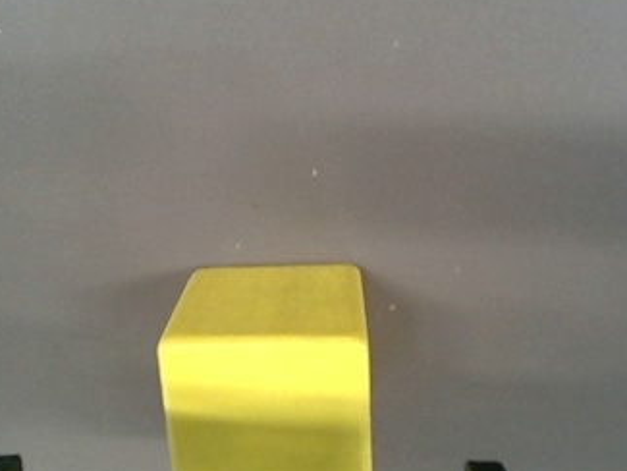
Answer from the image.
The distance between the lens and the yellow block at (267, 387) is 0.175m.
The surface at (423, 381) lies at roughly 0.229m from the camera.
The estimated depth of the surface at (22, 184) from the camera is 0.213m.
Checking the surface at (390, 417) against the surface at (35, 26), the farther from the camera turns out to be the surface at (390, 417).
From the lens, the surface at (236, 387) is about 0.175m away.
